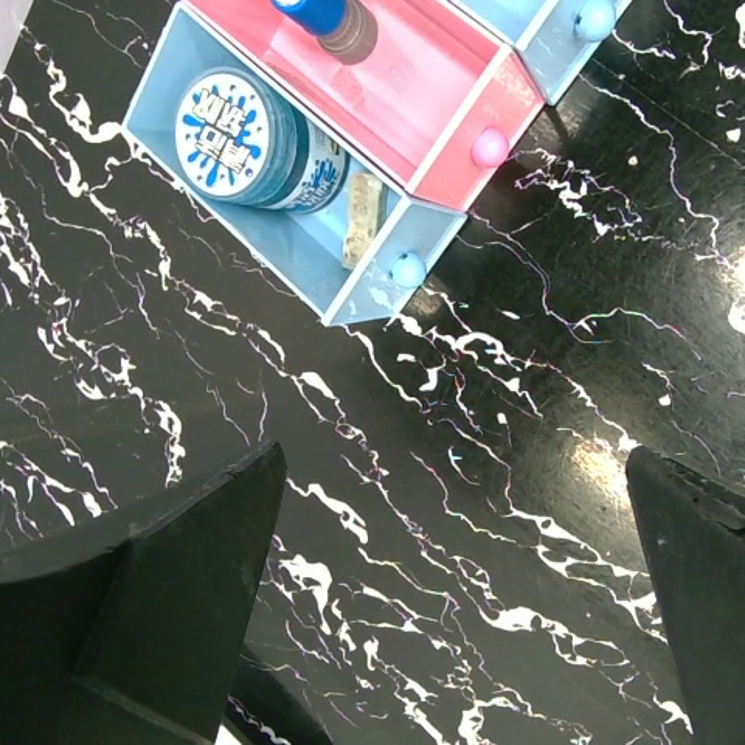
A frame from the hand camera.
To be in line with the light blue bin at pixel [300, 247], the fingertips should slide 93mm left.
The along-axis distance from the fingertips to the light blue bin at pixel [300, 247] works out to 198mm.
